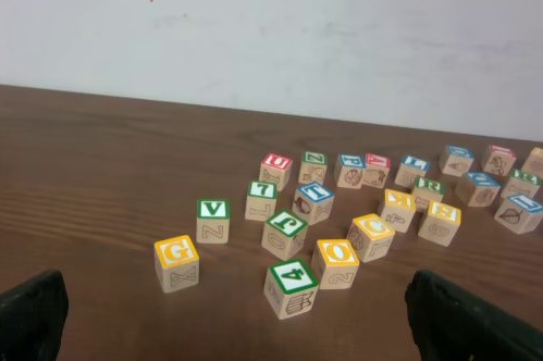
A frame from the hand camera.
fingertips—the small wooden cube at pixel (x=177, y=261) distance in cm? 19.1 cm
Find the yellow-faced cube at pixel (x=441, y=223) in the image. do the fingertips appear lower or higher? lower
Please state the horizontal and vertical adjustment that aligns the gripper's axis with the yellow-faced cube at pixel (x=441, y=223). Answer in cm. right 20.6 cm, then down 13.3 cm
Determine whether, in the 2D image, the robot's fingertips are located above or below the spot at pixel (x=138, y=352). above
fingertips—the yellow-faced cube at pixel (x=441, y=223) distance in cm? 32.9 cm
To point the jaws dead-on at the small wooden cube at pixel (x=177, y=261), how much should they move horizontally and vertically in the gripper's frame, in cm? left 4.4 cm, then down 11.7 cm
